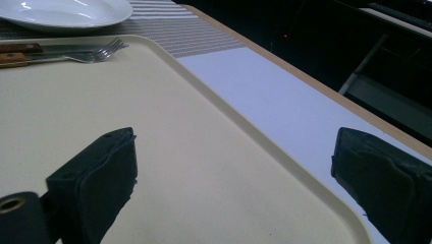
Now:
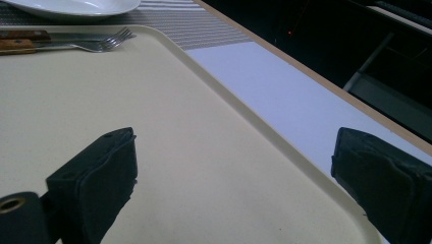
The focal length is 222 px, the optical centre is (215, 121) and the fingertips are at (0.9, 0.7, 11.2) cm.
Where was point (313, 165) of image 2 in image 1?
[304, 169]
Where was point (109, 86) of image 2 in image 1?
[101, 96]
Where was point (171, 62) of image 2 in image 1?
[163, 70]
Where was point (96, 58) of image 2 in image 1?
[88, 68]
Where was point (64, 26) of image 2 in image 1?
[57, 39]
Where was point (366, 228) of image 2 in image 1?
[356, 230]
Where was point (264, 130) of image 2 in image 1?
[256, 135]
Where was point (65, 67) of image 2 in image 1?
[57, 79]
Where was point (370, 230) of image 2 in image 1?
[360, 232]
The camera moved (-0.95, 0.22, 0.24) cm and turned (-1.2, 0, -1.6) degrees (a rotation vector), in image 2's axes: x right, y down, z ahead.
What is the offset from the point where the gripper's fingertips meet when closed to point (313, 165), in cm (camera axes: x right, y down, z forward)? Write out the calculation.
Same point in image 1: (304, 169)
Lens distortion: small
Corrected for the turn = (304, 169) rotated by (1.2, 0, 1.6) degrees = (302, 167)
Parallax in x = 302 - 313 = -11 px
Pixels from centre = 302 - 215 = 87 px
Depth = (focal length * move right - pixels from centre * move ahead) / parallax = (222 * (-0.95) - 87 * 0.24) / (-11) = (-210.9 - 20.88) / (-11) = -231.78 / (-11) = 21.1 cm
Right of the camera = (x - centre x) * depth / focal length = (313 - 215) * 21.1 / 222 = 9.3 cm
Down from the camera = (y - centre y) * depth / focal length = (165 - 121) * 21.1 / 222 = 4.2 cm
Offset = (right, down, depth) - fingertips = (9.3, 4.2, 21.1) - (0.9, 0.7, 11.2) = (8.4, 3.5, 9.9) cm
Would closing now pinch that exact spot? no
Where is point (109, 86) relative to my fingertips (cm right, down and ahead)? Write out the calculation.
Same point in image 1: (101, 96)
Lens distortion: small
Corrected for the turn = (101, 96) rotated by (1.2, 0, 1.6) degrees = (101, 88)
Parallax in x = 101 - 109 = -8 px, too small to triangulate
Estimated depth ≈ 22.8 cm
Right of the camera = (x - centre x) * depth / focal length = (109 - 215) * 22.8 / 222 = -10.9 cm
Down from the camera = (y - centre y) * depth / focal length = (86 - 121) * 22.8 / 222 = -3.6 cm
Offset = (right, down, depth) - fingertips = (-10.9, -3.6, 22.8) - (0.9, 0.7, 11.2) = (-11.8, -4.3, 11.6) cm
Would closing now pinch that exact spot? no
